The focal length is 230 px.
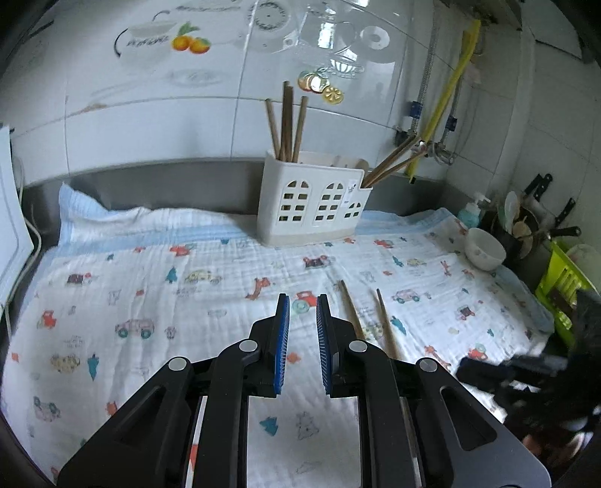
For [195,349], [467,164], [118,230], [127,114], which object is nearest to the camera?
[195,349]

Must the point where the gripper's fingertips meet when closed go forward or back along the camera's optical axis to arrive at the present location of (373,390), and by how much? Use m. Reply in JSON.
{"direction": "back", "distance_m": 0.075}

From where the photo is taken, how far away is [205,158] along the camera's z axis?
1.155 feet

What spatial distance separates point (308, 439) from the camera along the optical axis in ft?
0.484

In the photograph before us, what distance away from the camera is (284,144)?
270 millimetres

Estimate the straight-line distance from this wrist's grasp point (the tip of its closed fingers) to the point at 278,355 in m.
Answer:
0.055

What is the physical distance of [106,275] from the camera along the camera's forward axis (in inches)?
9.25

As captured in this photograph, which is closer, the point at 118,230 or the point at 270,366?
the point at 270,366

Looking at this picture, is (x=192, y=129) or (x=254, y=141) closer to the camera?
(x=192, y=129)

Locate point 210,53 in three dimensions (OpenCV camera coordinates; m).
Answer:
(-0.143, -0.295, 0.248)

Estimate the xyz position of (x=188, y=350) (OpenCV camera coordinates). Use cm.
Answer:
(-11.6, 11.0, 19.6)

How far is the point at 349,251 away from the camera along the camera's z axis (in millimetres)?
403

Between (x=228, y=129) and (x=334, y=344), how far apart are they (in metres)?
0.375

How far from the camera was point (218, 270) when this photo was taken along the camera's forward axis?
0.301m

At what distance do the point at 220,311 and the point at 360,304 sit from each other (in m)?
0.180

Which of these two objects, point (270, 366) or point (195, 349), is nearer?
point (270, 366)

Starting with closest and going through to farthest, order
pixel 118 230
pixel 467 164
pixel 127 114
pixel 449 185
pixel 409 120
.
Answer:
1. pixel 127 114
2. pixel 118 230
3. pixel 409 120
4. pixel 467 164
5. pixel 449 185

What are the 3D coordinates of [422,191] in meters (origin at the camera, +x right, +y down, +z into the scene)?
(0.346, -0.147, 0.591)

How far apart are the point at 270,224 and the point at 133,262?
218 millimetres

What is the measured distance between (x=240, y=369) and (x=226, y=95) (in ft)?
1.255

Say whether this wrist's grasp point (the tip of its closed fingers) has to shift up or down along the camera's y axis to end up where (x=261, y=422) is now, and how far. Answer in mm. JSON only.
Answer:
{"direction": "down", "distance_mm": 123}

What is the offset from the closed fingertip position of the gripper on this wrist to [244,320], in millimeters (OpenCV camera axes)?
(-65, 53, 115)

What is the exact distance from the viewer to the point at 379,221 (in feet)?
1.750

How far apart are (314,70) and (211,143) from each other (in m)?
0.225

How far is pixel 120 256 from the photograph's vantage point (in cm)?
27.1

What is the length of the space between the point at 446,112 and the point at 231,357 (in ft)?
2.193

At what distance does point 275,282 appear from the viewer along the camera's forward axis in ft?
1.006
